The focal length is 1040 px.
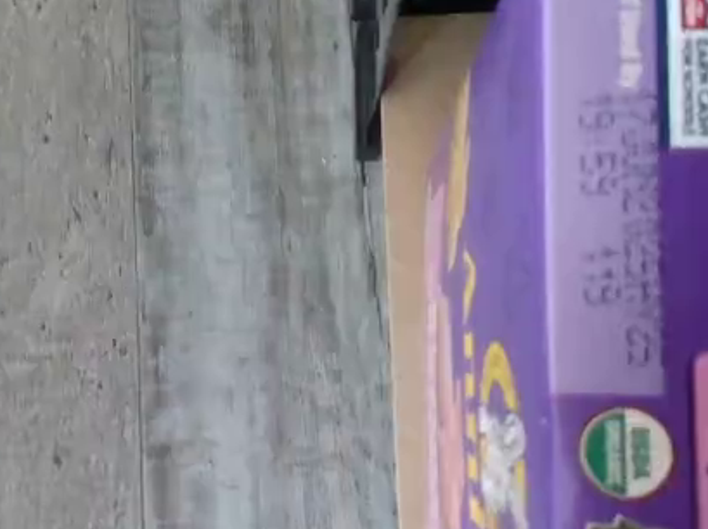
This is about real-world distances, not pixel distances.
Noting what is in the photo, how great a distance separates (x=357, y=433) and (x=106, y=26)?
182 mm

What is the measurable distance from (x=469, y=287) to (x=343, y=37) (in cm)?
24.5

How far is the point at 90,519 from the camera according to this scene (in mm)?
379

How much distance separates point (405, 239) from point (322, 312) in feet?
0.27

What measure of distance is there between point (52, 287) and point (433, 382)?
0.622 ft

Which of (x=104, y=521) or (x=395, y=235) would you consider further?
(x=104, y=521)

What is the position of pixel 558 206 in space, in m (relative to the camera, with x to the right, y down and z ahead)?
(0.023, -0.007, 0.121)

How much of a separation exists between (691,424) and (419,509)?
20.2 cm

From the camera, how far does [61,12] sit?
39.6 centimetres

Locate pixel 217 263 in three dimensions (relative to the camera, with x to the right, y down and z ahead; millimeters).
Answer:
(-52, 0, 391)

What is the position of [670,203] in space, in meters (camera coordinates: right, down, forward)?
(0.036, -0.007, 0.119)

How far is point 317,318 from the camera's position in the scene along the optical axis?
0.39m

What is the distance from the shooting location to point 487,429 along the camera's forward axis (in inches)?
6.29

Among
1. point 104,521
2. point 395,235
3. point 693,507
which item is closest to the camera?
point 693,507

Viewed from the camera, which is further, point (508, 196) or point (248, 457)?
point (248, 457)

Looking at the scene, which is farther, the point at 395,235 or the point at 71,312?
the point at 71,312

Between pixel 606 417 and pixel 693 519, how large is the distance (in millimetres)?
14

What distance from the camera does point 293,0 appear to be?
1.319ft

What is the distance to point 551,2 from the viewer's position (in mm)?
123

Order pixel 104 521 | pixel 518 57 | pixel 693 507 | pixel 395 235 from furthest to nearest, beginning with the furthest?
pixel 104 521 → pixel 395 235 → pixel 518 57 → pixel 693 507

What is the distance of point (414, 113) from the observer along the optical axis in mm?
322

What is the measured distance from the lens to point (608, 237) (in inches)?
4.71

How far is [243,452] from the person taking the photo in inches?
15.15
